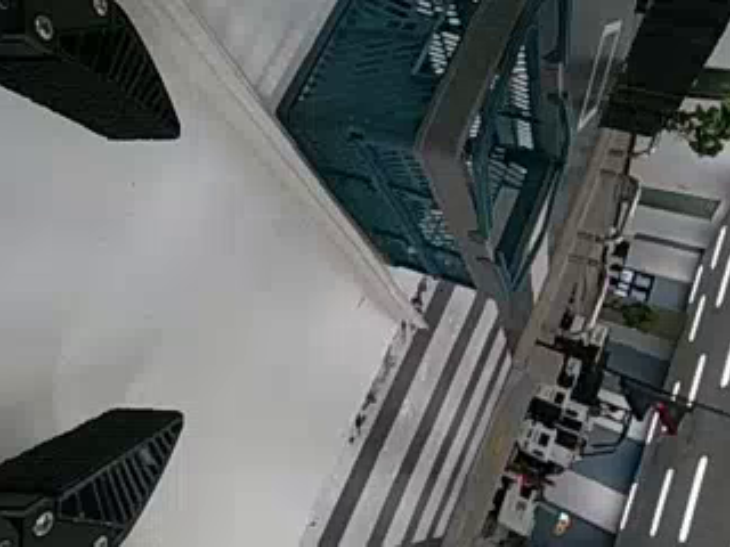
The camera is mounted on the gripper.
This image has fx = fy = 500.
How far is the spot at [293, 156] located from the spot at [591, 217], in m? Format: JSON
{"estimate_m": 8.32}
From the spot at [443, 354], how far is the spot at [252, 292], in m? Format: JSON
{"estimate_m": 3.30}
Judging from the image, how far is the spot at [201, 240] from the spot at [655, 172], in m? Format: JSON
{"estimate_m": 13.74}
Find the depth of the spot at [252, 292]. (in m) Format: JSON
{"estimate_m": 0.42}
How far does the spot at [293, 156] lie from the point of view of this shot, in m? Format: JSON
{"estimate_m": 0.36}
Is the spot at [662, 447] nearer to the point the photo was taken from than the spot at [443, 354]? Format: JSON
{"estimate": false}
